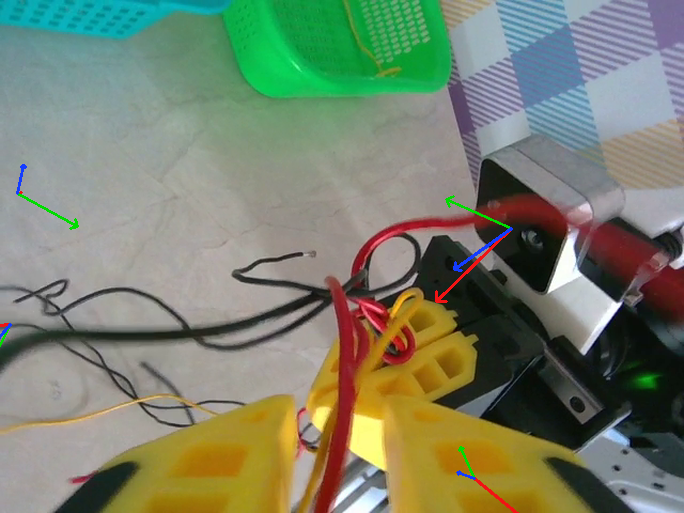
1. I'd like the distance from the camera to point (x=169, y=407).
approx. 30.7 centimetres
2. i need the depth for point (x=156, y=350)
approx. 30.8 centimetres
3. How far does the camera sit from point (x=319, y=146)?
approx. 45.0 centimetres
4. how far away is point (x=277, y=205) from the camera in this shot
approx. 40.2 centimetres
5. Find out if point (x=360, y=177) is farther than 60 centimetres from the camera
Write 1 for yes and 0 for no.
0
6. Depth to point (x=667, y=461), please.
approx. 21.5 centimetres
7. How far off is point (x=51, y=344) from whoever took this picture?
approx. 26.6 centimetres
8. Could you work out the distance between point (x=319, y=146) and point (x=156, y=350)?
approx. 26.1 centimetres
